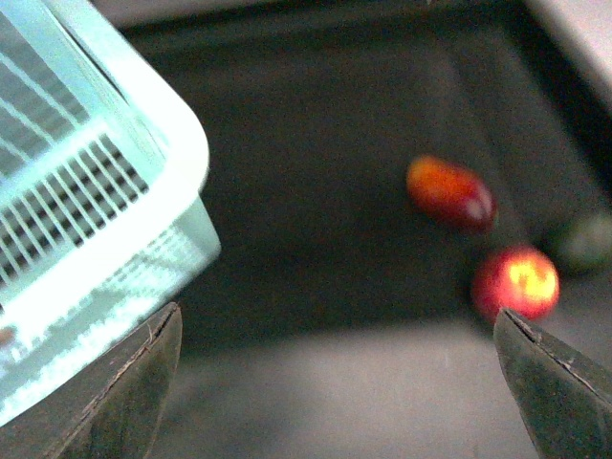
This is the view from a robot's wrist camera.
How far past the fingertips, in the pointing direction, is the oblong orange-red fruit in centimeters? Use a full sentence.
Ignoring sideways offset, the oblong orange-red fruit is ahead of the fingertips along the gripper's axis by 33.3 centimetres.
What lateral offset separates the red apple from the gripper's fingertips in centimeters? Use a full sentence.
The lateral shift required before the jaws line up with the red apple is 19.7 centimetres to the right.
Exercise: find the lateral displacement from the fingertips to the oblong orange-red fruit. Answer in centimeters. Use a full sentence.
The left/right gap between the gripper fingers and the oblong orange-red fruit measures 15.9 centimetres to the right.
